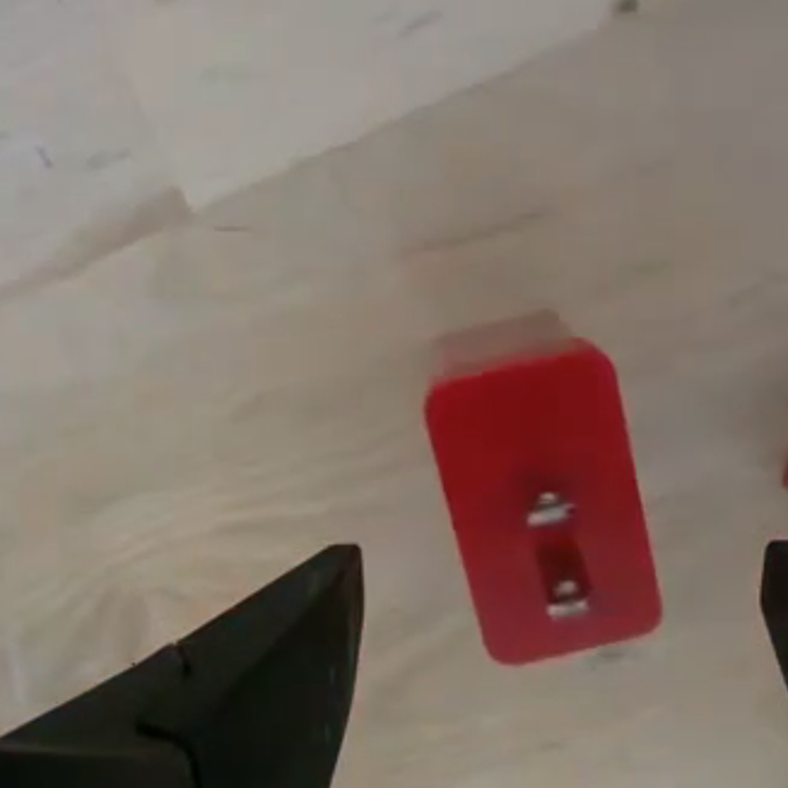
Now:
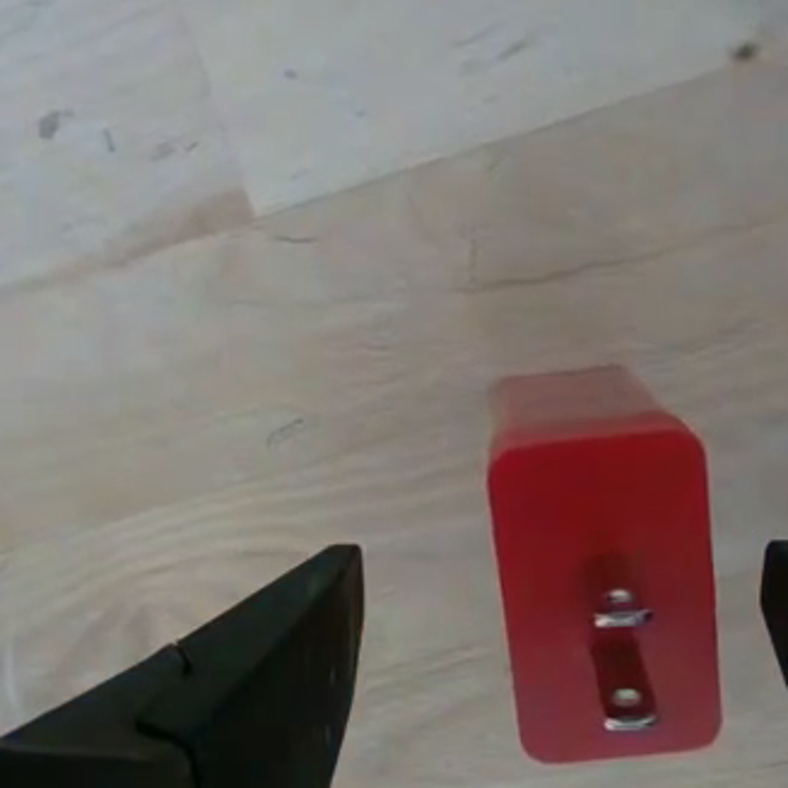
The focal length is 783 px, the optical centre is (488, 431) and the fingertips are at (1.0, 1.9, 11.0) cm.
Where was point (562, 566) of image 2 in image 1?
[499, 481]
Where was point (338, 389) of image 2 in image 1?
[292, 364]
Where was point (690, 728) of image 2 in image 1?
[632, 614]
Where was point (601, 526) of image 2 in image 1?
[529, 443]
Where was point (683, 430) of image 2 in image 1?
[593, 351]
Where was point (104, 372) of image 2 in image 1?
[68, 376]
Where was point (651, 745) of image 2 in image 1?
[602, 635]
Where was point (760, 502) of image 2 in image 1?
[696, 424]
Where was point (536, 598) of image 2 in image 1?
[479, 512]
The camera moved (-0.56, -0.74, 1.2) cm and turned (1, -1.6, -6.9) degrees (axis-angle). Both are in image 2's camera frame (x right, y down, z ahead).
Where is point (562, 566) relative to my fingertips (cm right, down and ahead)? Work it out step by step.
Match in image 1: (499, 481)
Lens distortion: small
With the camera's turn undone = (499, 481) rotated by (-1, 1.6, 6.9) degrees = (514, 497)
Disparity in y = 497 - 566 = -69 px
Pixels from centre = 497 - 431 = 66 px
Depth = (focal length · move down - pixels from centre · move ahead) / disparity = (783 · (-0.74) - 66 · 1.2) / (-69) = (-579.42 - 79.2) / (-69) = -658.62 / (-69) = 9.5 cm
Right of the camera = (x - centre x) · depth / focal length = (562 - 488) · 9.5 / 783 = 0.9 cm
Down from the camera = (y - centre y) · depth / focal length = (566 - 431) · 9.5 / 783 = 1.6 cm
From the fingertips = (right, down, depth) - fingertips = (0.9, 1.6, 9.5) - (1.0, 1.9, 11.0) = (-0.1, -0.3, -1.5) cm
Between the fingers? yes
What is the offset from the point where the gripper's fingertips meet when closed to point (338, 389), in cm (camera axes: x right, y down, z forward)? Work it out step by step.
Match in image 1: (292, 364)
Lens distortion: small
With the camera's turn undone = (292, 364) rotated by (-1, 1.6, 6.9) degrees = (324, 357)
Disparity in y = 357 - 389 = -32 px
Pixels from centre = 357 - 431 = -74 px
Depth = (focal length · move down - pixels from centre · move ahead) / disparity = (783 · (-0.74) - (-74) · 1.2) / (-32) = (-579.42 - (-88.8)) / (-32) = -490.62 / (-32) = 15.3 cm
Right of the camera = (x - centre x) · depth / focal length = (338 - 488) · 15.3 / 783 = -2.9 cm
Down from the camera = (y - centre y) · depth / focal length = (389 - 431) · 15.3 / 783 = -0.8 cm
From the fingertips = (right, down, depth) - fingertips = (-2.9, -0.8, 15.3) - (1.0, 1.9, 11.0) = (-3.9, -2.7, 4.3) cm
Between the fingers? no
